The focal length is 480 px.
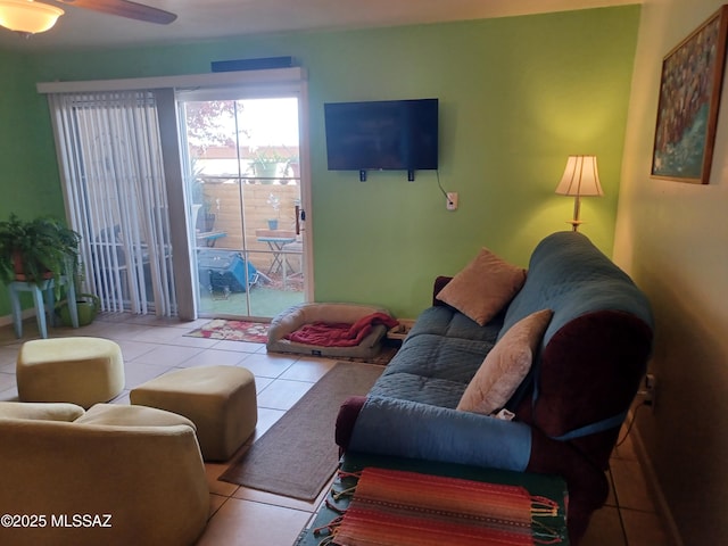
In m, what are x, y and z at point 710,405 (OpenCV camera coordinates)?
(1.14, 0.44, 1.59)

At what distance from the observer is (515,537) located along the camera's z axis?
4.10 feet

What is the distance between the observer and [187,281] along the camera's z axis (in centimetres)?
449

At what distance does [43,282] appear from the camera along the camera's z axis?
13.0ft

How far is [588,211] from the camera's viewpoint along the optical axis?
3500 mm

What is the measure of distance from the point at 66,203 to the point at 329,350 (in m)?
3.09

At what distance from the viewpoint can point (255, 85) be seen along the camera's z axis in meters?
3.95

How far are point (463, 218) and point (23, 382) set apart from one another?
3104mm

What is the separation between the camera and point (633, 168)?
10.00 ft

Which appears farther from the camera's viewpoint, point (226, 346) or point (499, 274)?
point (226, 346)

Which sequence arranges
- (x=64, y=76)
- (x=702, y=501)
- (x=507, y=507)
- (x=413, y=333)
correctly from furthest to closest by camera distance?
(x=64, y=76) > (x=413, y=333) > (x=702, y=501) > (x=507, y=507)

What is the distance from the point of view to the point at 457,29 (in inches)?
137

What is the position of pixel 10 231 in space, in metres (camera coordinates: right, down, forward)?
(-2.82, -0.33, 3.86)

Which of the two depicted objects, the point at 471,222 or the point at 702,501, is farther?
the point at 471,222

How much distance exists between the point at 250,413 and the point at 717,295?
2.14 metres

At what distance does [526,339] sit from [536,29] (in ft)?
8.77

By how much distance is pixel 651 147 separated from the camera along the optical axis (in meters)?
2.64

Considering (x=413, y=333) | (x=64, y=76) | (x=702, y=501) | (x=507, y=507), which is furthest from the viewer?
(x=64, y=76)

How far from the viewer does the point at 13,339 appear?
411 cm

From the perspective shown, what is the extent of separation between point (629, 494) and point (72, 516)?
2.22 meters

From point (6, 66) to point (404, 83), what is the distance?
361 centimetres

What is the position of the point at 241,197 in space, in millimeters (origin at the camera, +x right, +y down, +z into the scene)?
(-1076, -666, 4250)

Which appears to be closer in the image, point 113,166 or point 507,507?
point 507,507
